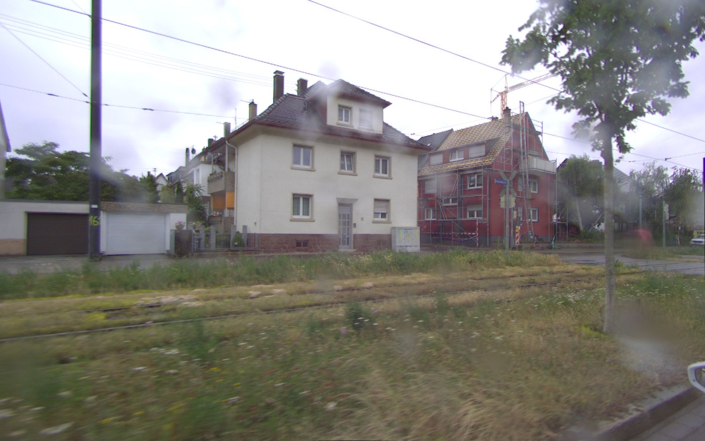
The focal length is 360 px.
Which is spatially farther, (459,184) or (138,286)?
(459,184)

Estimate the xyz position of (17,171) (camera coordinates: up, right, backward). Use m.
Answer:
(3.56, -24.28, -26.02)

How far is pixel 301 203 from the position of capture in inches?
834

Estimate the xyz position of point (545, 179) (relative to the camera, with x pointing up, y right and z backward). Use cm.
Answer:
(428, 1947, -3706)

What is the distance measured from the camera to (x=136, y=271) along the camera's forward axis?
930 centimetres

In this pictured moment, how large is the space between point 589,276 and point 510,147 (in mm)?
22800

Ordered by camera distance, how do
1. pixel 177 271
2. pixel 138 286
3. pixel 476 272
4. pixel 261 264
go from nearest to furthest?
pixel 138 286
pixel 177 271
pixel 261 264
pixel 476 272

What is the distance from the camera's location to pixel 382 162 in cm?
2411

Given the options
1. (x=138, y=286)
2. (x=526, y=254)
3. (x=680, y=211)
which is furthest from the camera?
(x=680, y=211)

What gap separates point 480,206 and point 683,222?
37122 mm

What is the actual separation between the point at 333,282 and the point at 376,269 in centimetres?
306

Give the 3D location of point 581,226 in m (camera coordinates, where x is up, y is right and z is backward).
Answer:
(-0.35, 23.57, -37.58)

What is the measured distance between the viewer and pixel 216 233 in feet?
73.8

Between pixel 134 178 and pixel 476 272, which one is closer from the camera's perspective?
pixel 476 272

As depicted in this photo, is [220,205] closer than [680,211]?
Yes

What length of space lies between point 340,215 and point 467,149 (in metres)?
17.7

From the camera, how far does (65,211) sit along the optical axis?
60.5 ft

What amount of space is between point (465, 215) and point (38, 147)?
112 ft

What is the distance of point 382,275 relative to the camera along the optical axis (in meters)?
11.2

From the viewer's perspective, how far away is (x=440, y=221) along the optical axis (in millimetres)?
35946

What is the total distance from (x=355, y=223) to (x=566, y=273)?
12.5 m

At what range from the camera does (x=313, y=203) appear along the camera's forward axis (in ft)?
69.2

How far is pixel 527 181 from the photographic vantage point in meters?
35.7
